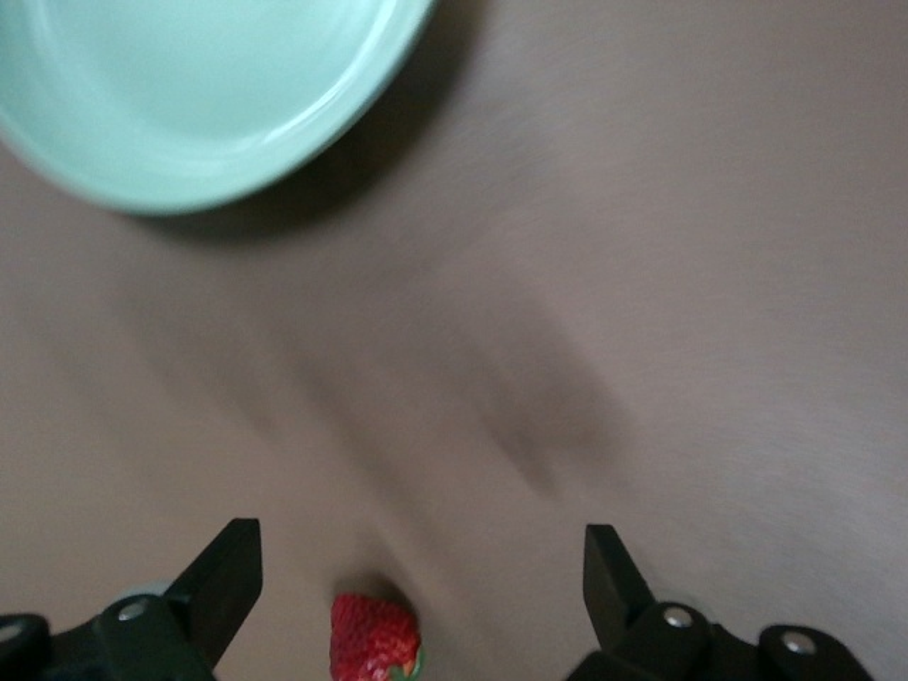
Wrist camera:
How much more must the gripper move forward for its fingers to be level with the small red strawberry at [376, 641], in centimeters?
1.6 cm
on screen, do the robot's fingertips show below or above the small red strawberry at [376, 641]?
Above
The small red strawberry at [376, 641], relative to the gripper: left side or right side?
Left
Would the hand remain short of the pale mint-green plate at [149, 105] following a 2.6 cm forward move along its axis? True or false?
True
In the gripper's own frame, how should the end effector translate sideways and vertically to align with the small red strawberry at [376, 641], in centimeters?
Left 1.7 cm, then down 3.9 cm
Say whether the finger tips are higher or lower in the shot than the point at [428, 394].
Lower
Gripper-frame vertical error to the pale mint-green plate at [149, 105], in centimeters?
Up 14.8 cm
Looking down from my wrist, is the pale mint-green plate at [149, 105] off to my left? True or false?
True
